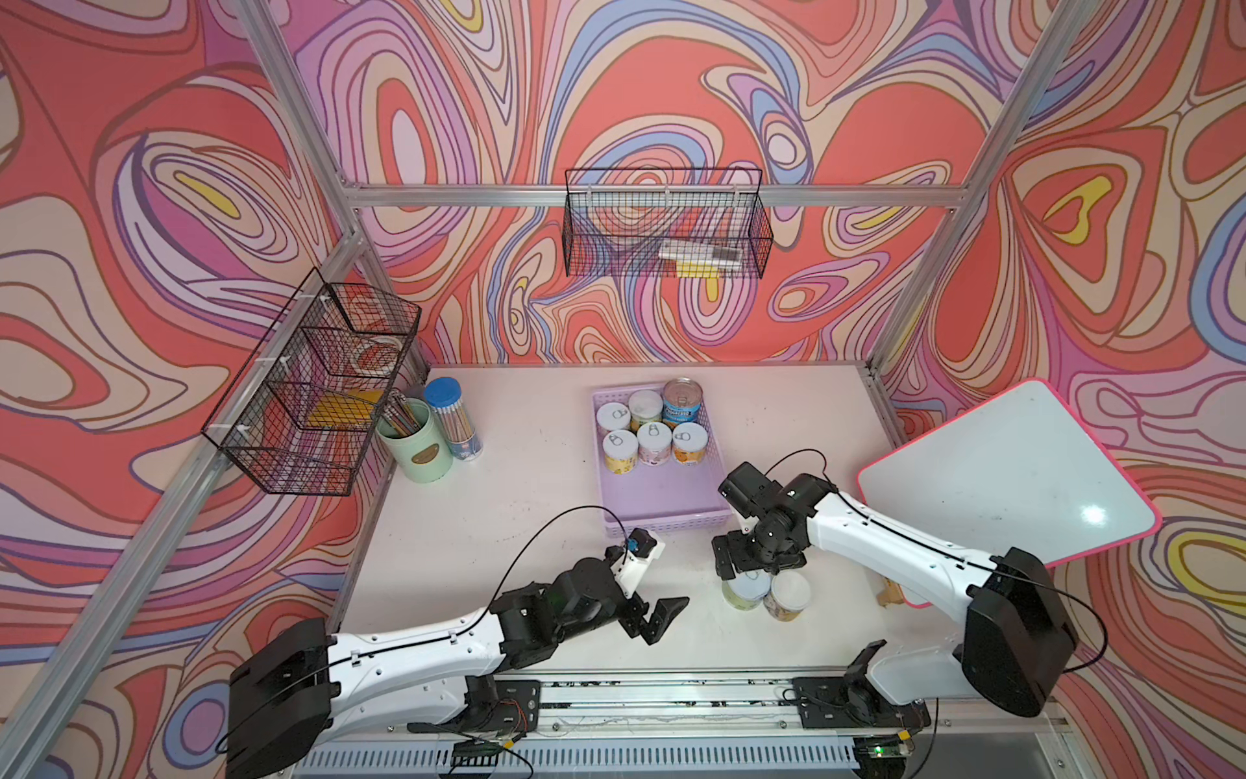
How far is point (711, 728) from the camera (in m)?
0.74
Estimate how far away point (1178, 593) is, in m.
0.59
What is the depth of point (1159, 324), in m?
0.60
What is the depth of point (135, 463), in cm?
53.9
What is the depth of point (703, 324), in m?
1.18
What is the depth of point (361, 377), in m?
0.84
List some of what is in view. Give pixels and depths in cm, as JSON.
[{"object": "yellow item in wire basket", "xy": [351, 408], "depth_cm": 72.5}, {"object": "aluminium frame post", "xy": [970, 209], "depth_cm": 91.6}, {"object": "green pencil cup", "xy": [407, 430], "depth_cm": 93.7}, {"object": "blue lid pencil jar", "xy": [444, 396], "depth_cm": 90.1}, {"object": "aluminium base rail", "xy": [580, 728], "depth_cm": 73.6}]
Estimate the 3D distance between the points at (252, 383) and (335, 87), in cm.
50.6
